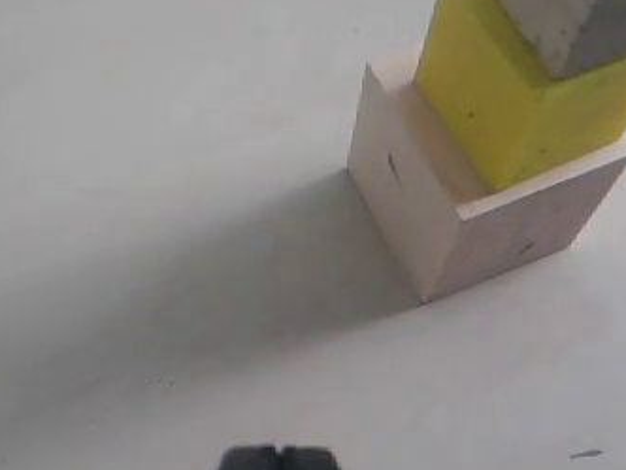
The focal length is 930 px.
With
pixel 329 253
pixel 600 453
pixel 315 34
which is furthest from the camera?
pixel 315 34

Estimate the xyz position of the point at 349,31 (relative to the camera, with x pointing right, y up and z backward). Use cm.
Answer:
(1.9, 10.7, -49.2)

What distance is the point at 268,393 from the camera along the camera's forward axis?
1.287ft

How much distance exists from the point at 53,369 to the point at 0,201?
0.089 meters

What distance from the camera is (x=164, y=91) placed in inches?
18.30

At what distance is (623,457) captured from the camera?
0.392m

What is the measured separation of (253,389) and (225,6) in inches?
8.41

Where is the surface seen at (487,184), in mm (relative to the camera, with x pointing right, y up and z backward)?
(66, 19, -356)

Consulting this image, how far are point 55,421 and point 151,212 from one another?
107mm

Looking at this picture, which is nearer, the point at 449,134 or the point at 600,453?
the point at 449,134

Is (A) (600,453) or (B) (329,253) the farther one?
(B) (329,253)

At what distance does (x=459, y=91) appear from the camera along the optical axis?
347 millimetres

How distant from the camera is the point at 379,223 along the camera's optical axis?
435 mm

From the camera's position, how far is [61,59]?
0.470 m

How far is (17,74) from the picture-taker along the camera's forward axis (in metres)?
0.463

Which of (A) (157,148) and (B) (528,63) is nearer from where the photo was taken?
(B) (528,63)

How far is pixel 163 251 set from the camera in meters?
0.422

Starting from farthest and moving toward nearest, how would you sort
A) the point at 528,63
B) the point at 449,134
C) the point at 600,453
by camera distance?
the point at 600,453, the point at 449,134, the point at 528,63

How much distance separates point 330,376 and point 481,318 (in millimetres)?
74

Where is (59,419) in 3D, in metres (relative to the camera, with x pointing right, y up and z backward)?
(-0.105, -0.077, -0.380)

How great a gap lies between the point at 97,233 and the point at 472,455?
19.3 centimetres

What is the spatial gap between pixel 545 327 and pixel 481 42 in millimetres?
153

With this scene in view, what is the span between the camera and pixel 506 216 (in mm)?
367
